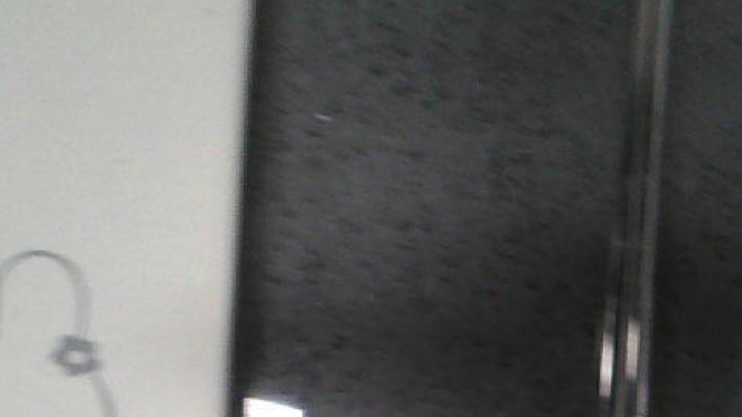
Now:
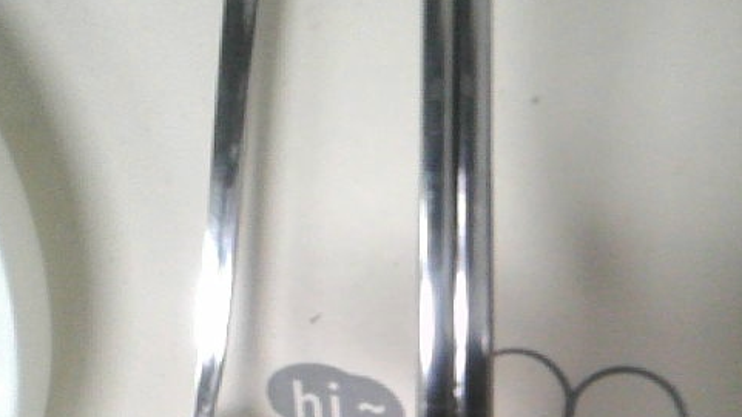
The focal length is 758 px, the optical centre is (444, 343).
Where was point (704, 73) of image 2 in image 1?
[33, 33]
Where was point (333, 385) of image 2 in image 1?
out of view
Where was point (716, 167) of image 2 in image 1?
[57, 96]
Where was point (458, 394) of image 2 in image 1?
out of view
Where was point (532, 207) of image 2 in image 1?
out of view
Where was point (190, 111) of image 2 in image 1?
out of view
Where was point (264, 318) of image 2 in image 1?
out of view
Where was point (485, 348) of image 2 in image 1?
out of view
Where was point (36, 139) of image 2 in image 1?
out of view
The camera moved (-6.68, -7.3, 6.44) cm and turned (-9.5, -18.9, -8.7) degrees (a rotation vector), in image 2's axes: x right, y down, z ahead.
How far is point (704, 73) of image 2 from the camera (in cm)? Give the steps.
Same point in image 1: (33, 33)
Lens distortion: small
Without the rotation = (33, 33) rotated by (9.5, 18.9, 8.7) degrees = (352, -124)
Shift in x = 352 − 704 = -352 px
Pixels from centre = 352 − 444 = -92 px
Depth = (focal length × move right − pixels from centre × move ahead) / shift = (758 × (-6.68) − (-92) × 6.44) / (-352) = (-5063.44 − (-592.48)) / (-352) = -4470.96 / (-352) = 12.7 cm
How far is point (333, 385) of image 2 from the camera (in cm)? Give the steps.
Same point in image 1: out of view, so can't triangulate
Estimated depth ≈ 16.5 cm
